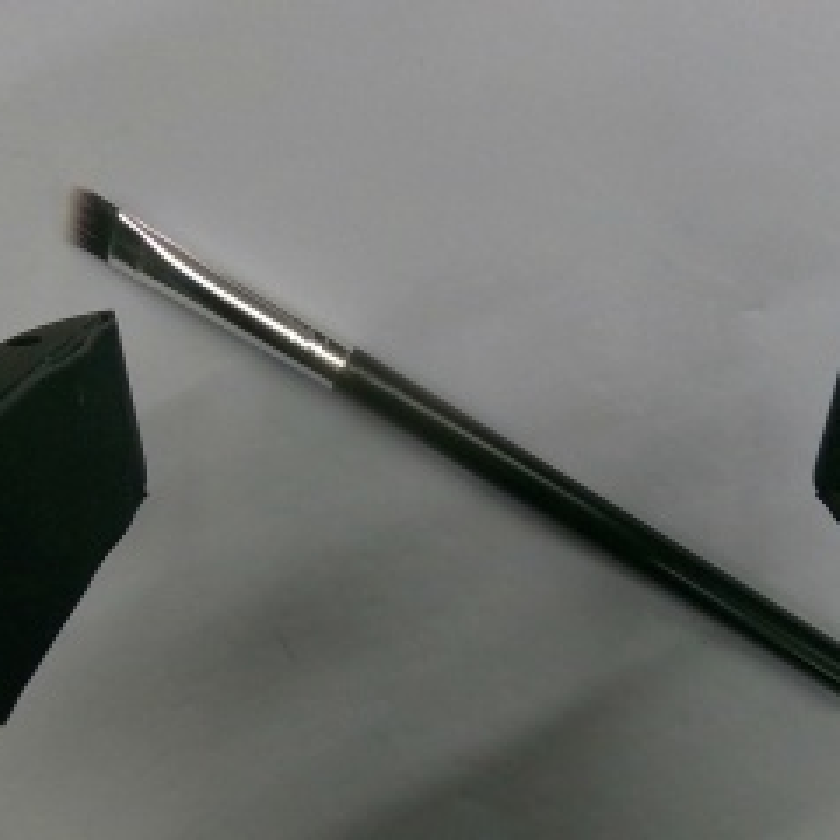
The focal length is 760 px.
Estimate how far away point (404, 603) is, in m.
0.120
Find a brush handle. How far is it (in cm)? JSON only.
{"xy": [369, 379], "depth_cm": 11.8}
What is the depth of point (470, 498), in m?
0.120
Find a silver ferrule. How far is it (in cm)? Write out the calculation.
Position in the image: (145, 253)
Edges: (114, 237), (343, 365)
Apparent span = √((343 - 114)² + (365 - 237)²) = 262 px
Physical span ≈ 4.0 cm
Distance from the camera = focal length · physical span / apparent span = 760 · 4.0 / 262 = 11.6 cm
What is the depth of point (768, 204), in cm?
12.0
